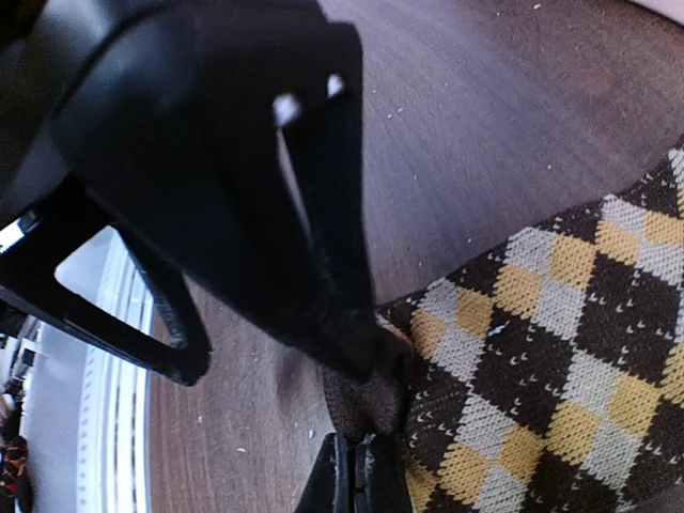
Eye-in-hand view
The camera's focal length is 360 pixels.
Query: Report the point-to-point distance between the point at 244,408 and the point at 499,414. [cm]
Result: Approximately 10.0 centimetres
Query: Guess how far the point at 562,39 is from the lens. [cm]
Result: Approximately 11.6 centimetres
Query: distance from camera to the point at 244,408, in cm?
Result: Approximately 13.3 centimetres
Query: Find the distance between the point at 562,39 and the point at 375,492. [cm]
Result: Approximately 17.3 centimetres
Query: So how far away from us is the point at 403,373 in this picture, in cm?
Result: Approximately 9.3 centimetres
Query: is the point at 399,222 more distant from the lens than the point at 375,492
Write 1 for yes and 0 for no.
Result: 1
